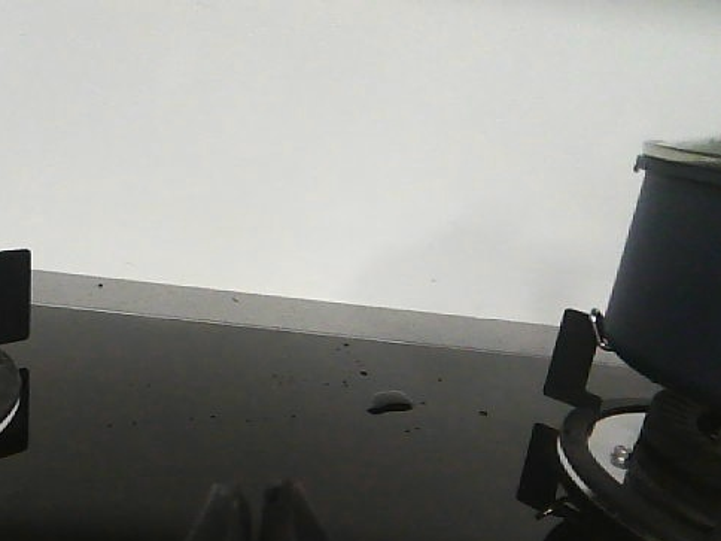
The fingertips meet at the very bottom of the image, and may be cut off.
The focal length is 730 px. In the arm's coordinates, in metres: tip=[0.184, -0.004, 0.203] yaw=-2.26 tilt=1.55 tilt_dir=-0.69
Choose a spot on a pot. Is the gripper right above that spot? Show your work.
Pot: at (678, 269)
Where the gripper would land: below the picture
Offset right in the picture ≈ 0.165 m
Offset up in the picture ≈ 0.179 m
Picture right, in the arm's axes = (cos(yaw), sin(yaw)) = (cos(-2.26), sin(-2.26)) = (-0.636, -0.772)
Picture up, in the arm's axes = (-sin(yaw), cos(yaw)) = (0.772, -0.636)
Move = offset right · picture right + offset up · picture up = 0.165 · (-0.636, -0.772) + 0.179 · (0.772, -0.636) = (0.033, -0.241) m
New position = tip + move = (0.184, -0.004) + (0.033, -0.241) = (0.217, -0.245) m
Distance to move = √(0.033² + (-0.241)²) = 0.243 m
Lined up (within 0.02 m)? 0.243 ≥ 0.02, so no
